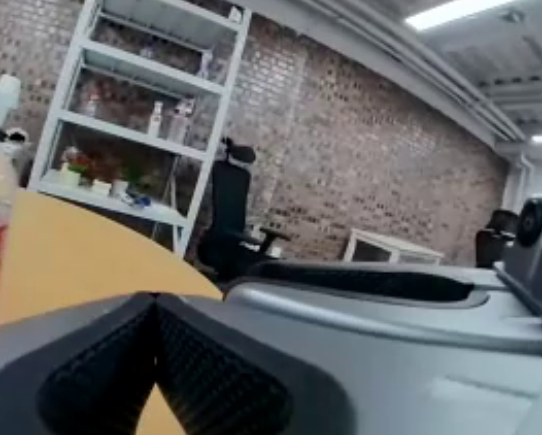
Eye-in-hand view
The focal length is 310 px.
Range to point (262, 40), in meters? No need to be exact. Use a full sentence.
The estimated depth of point (262, 40) from the camera is 2.45 meters.
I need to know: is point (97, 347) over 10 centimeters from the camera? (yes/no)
no
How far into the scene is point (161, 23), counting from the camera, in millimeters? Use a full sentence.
The range from the camera to point (161, 23) is 1793 millimeters.
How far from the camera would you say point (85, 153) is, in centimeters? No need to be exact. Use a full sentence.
Point (85, 153) lies at roughly 192 centimeters from the camera.
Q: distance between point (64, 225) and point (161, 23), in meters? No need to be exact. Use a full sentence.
The real-world distance between point (64, 225) and point (161, 23) is approximately 1.85 meters.
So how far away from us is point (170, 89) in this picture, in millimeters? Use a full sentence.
Seen from the camera, point (170, 89) lies at a depth of 2075 millimeters.
